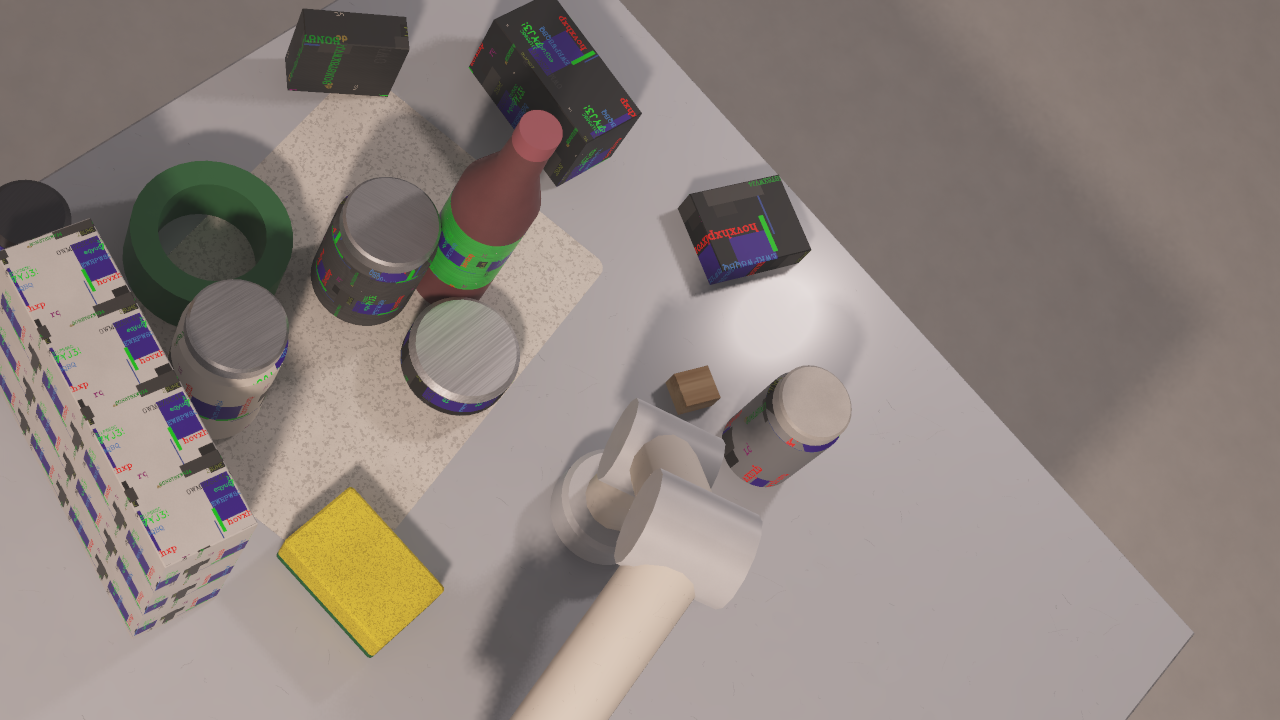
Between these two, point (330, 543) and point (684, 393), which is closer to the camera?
point (330, 543)

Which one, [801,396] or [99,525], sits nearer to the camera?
[99,525]

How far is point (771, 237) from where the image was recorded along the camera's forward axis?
4.825 ft

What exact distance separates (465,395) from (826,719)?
1.199 feet

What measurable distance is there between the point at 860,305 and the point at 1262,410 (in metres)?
1.608

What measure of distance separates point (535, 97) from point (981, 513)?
1.626 feet

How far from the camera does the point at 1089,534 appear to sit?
150.6cm

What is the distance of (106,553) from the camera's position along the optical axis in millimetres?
1154

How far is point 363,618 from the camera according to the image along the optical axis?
4.004 feet

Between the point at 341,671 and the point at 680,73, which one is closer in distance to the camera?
the point at 341,671

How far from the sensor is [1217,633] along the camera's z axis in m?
2.692

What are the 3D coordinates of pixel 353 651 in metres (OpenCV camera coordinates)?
(-0.198, 0.202, 1.245)

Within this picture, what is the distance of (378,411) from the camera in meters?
1.319

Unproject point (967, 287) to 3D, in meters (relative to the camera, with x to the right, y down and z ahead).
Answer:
(0.505, -0.112, 2.771)

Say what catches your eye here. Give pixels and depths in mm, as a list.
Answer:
- jar [376,251]: 1249 mm

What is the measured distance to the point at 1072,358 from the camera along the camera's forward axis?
2.792m

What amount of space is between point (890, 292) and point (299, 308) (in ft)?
5.002

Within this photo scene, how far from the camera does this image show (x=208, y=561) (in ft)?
3.595
